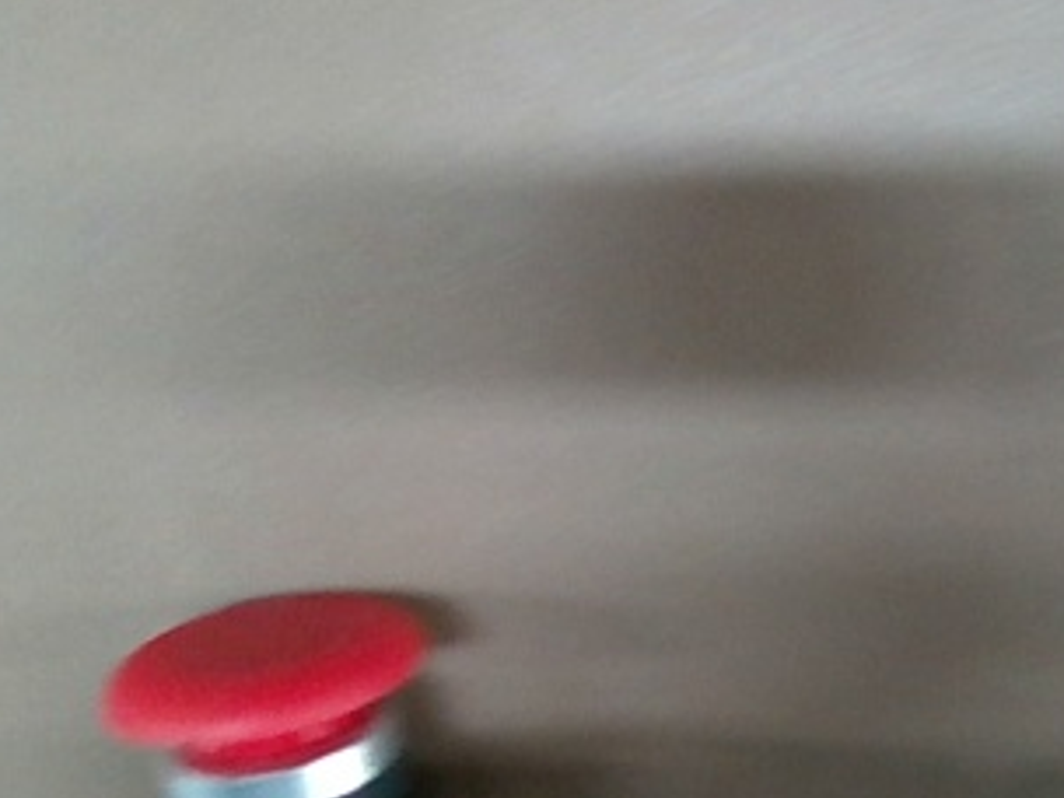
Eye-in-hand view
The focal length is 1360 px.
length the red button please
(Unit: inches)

1.6 in

